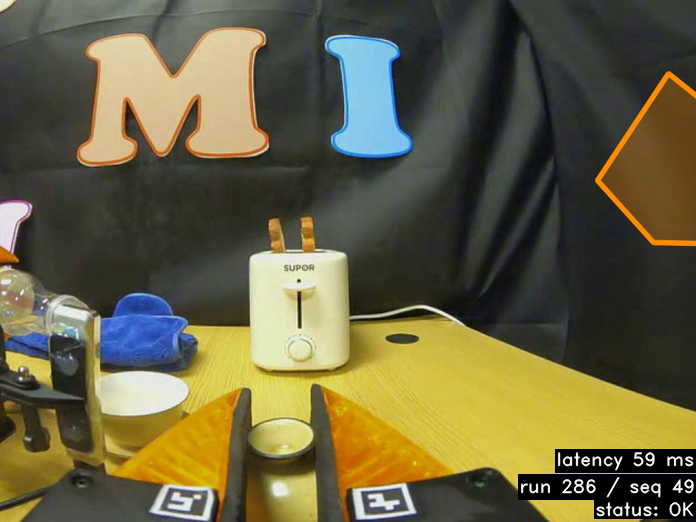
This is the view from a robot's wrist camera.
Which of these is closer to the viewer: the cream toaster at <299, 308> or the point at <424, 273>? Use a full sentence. Of the two, the cream toaster at <299, 308> and the point at <424, 273>, the one nearest the camera is the cream toaster at <299, 308>.
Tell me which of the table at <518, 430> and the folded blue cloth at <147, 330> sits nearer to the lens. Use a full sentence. Checking the table at <518, 430> against the folded blue cloth at <147, 330>, the one with less depth is the table.
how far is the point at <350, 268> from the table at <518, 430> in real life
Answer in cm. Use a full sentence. Taking depth into account, the table at <518, 430> and the point at <350, 268> are 51.8 centimeters apart.
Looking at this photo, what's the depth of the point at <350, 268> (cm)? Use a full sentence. In this image, the depth of the point at <350, 268> is roughly 73.8 centimeters.
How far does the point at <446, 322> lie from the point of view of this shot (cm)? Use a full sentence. From the viewpoint of this photo, the point at <446, 322> is 73.8 centimeters away.
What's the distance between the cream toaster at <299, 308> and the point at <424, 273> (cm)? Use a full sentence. distance from the cream toaster at <299, 308> to the point at <424, 273> is roughly 40.3 centimeters
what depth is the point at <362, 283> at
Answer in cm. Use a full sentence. The photo places the point at <362, 283> at a depth of 74.7 centimeters.
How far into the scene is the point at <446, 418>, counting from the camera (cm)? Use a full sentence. The point at <446, 418> appears at a camera distance of 31.7 centimeters.
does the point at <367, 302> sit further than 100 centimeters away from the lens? No
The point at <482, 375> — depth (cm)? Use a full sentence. The distance from the camera to the point at <482, 375> comes out to 42.4 centimeters.
